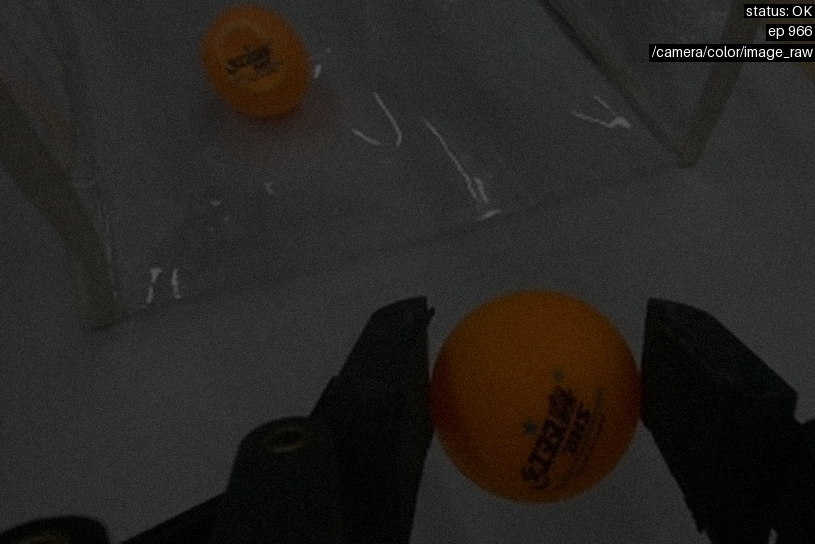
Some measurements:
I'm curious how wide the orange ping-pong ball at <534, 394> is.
3.1 centimetres
